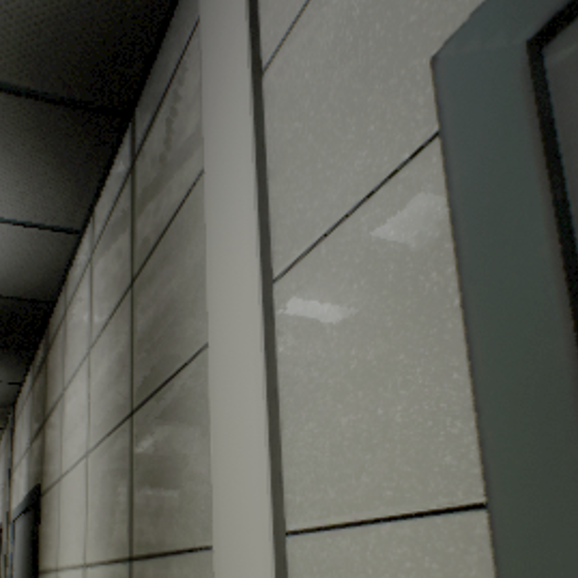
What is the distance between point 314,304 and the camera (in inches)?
47.5

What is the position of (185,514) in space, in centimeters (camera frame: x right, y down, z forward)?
(-27, 58, 168)

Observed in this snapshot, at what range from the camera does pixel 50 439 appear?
413cm

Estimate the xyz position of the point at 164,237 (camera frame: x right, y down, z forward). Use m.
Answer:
(-0.39, -0.14, 2.17)

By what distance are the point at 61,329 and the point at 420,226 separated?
354 cm

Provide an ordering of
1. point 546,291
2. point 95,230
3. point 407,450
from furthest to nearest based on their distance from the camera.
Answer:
1. point 95,230
2. point 407,450
3. point 546,291

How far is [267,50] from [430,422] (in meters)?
0.99

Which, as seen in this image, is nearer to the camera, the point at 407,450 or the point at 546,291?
the point at 546,291

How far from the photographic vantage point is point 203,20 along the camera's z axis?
193 cm

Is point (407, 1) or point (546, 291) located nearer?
point (546, 291)

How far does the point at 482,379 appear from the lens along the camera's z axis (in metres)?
0.77

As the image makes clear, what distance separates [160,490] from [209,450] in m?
0.42

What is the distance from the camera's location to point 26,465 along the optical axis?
527cm

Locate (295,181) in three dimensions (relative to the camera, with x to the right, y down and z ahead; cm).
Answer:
(1, -19, 134)

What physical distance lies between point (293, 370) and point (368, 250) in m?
0.29

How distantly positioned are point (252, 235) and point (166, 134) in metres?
0.98

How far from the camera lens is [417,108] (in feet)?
3.32

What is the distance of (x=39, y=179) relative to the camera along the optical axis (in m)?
3.12

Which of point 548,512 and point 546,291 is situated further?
point 546,291

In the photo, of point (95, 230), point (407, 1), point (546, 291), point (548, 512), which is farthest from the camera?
point (95, 230)

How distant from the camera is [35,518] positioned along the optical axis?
4.29 m

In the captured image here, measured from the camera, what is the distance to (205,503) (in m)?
1.57

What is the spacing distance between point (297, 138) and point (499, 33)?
57 cm
